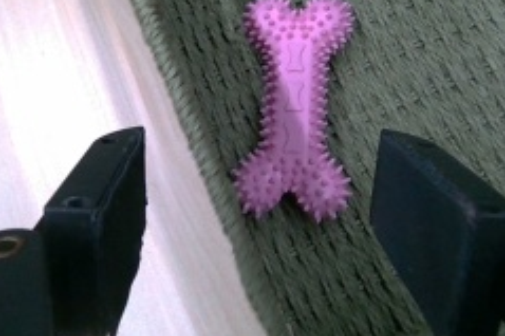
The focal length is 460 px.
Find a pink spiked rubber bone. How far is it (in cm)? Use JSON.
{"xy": [294, 36], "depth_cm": 23.4}
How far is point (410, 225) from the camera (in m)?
0.087
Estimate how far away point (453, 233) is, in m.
0.073
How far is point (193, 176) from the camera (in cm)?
25.8
